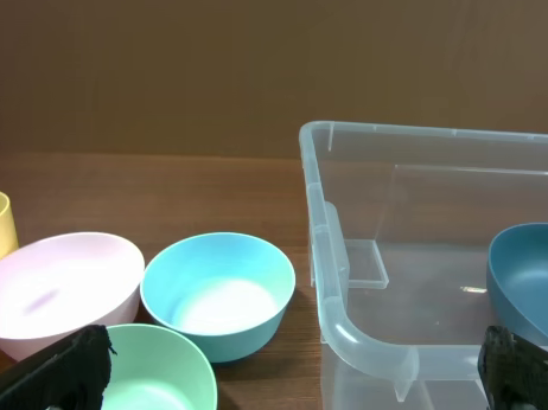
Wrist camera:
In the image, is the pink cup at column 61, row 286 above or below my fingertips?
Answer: Above
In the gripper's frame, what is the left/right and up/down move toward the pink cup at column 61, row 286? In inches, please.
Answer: 8 inches left, 5 inches down
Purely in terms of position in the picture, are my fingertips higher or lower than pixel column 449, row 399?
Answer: Higher
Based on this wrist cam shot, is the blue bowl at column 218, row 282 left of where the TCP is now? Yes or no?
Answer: Yes
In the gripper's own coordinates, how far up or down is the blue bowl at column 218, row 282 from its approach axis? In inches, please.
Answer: 6 inches down
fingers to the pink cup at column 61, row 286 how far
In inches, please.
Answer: 13 inches
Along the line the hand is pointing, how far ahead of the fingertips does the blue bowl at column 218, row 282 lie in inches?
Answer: 9 inches
